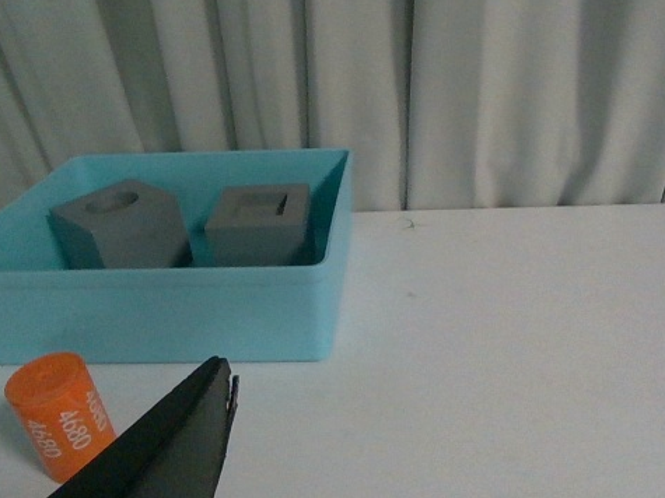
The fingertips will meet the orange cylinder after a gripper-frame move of 21.4 centimeters to the left, 20.1 centimeters down and 16.6 centimeters forward.
